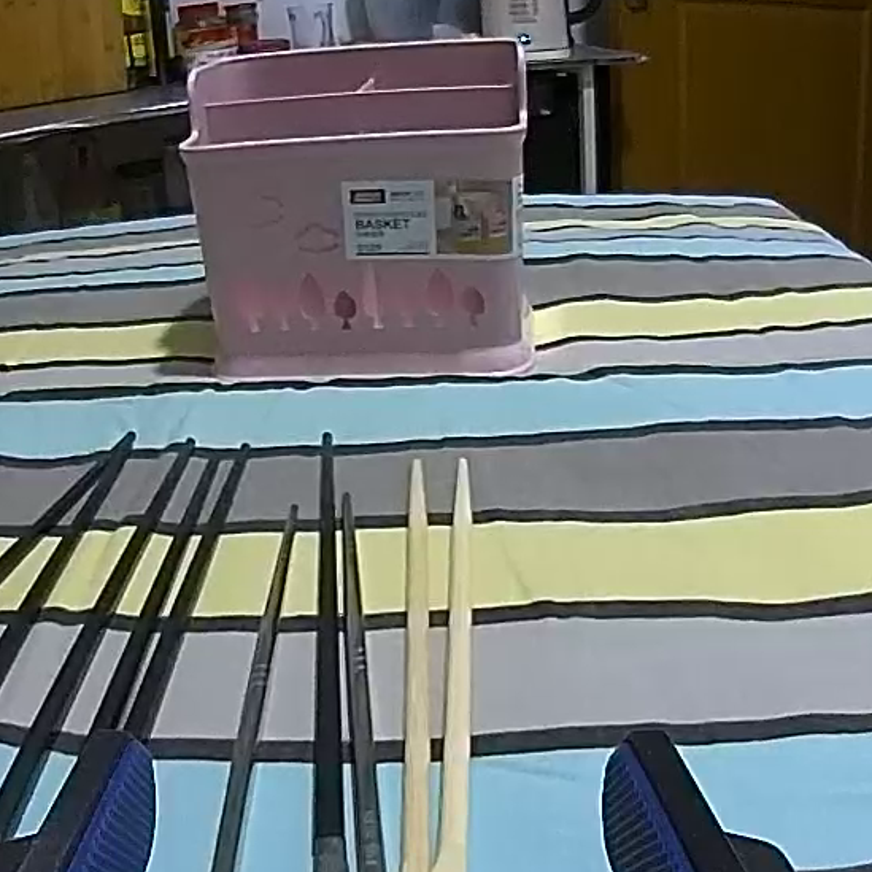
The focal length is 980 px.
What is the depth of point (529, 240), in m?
0.58
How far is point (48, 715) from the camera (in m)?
0.25
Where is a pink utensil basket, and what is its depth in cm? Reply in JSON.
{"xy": [356, 177], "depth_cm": 38.4}
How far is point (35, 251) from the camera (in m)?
0.70
